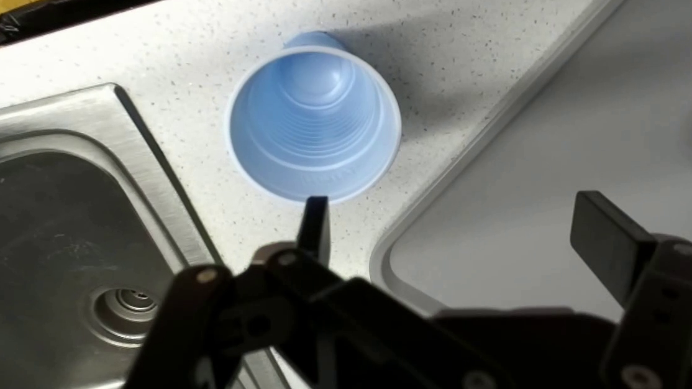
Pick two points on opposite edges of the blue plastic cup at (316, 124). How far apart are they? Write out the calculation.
Physical span ≈ 9.1 cm
Edge pixels: (228, 121), (401, 127)
Span in pixels = √((401 − 228)² + (127 − 121)²) = 173 px
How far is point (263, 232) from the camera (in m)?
0.409
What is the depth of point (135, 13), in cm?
31.6
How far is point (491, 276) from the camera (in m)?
0.447
